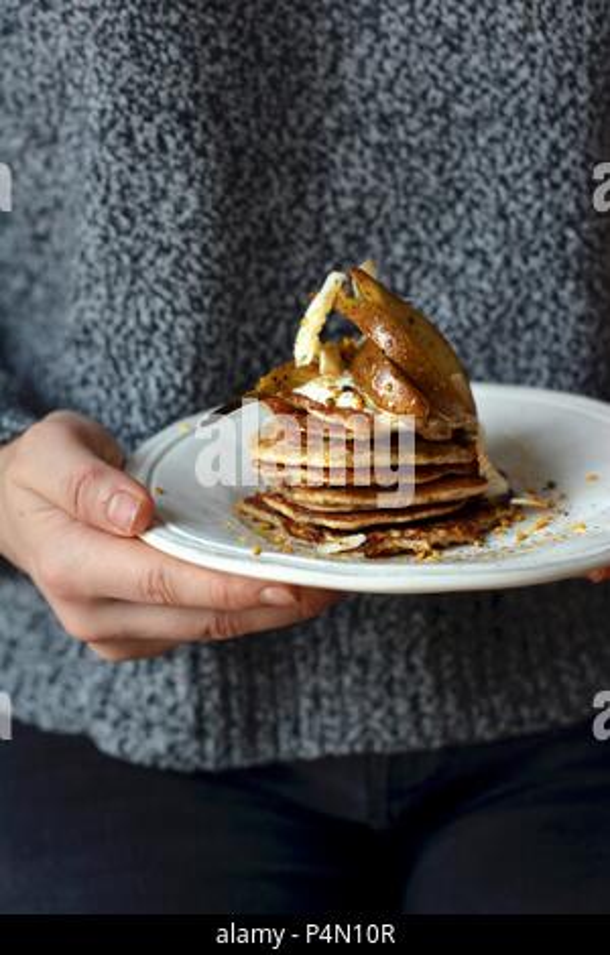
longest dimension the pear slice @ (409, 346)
It comes to about 85 mm.
